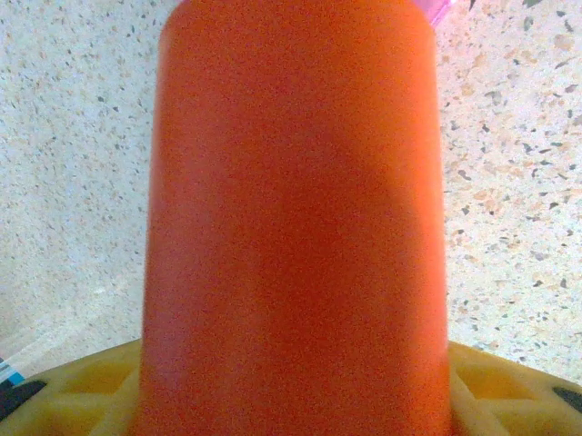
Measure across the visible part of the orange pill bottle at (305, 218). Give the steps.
True size ≈ 5.1 cm
Endpoints: (149, 218), (442, 218)
Size in the image = 442 − 149 = 293 px
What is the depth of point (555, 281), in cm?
12.6
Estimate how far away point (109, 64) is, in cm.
18.4
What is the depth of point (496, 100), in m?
0.114
